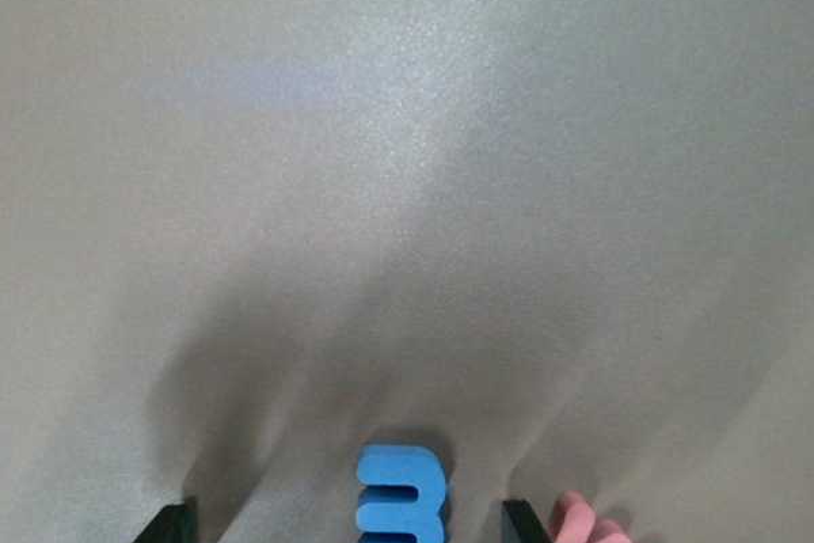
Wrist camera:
From the camera's view, which of the two is not the rightmost: the pink letter located at <603, 540> or the blue letter located at <399, 515>?
A) the blue letter
B) the pink letter
A
If the pink letter located at <603, 540> is pushed straight away from the blue letter located at <399, 515>, which way does the pink letter located at <603, 540> slide in the image, right or left?
A) left
B) right
B
